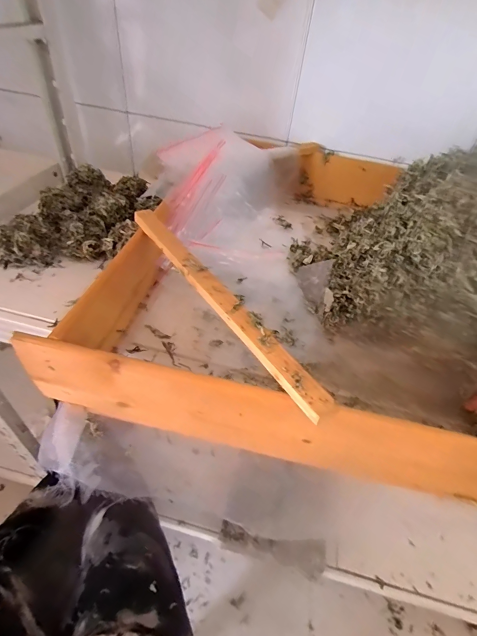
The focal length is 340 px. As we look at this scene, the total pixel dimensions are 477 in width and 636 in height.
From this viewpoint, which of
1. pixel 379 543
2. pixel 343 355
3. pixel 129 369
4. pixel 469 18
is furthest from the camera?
pixel 379 543

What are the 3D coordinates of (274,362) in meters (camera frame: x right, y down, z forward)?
(0.026, 0.031, 0.238)

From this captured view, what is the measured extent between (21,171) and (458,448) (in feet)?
3.038

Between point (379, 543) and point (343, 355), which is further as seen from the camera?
point (379, 543)

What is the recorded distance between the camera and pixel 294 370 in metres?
0.235

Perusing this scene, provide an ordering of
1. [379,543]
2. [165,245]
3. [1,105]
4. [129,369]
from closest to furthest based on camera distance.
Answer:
[129,369]
[165,245]
[1,105]
[379,543]

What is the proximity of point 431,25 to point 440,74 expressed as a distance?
75mm

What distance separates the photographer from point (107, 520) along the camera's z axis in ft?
1.762

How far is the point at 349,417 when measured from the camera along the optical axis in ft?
0.742

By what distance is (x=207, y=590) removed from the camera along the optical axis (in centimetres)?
83.5

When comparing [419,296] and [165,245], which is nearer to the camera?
[165,245]

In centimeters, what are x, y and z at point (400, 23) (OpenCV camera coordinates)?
(26.1, -47.5, 54.5)

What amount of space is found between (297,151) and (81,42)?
15.68 inches

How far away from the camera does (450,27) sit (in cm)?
54.4

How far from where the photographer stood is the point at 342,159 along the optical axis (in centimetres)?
57.1

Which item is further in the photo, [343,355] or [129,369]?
[343,355]

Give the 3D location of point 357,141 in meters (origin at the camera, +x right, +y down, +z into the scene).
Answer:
(0.231, -0.344, 0.656)

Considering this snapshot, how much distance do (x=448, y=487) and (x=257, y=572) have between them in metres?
0.814

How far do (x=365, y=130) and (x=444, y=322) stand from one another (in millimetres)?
448

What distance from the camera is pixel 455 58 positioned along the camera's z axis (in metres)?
0.567

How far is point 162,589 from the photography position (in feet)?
1.517

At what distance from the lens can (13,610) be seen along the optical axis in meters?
0.465

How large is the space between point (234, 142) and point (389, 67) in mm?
338
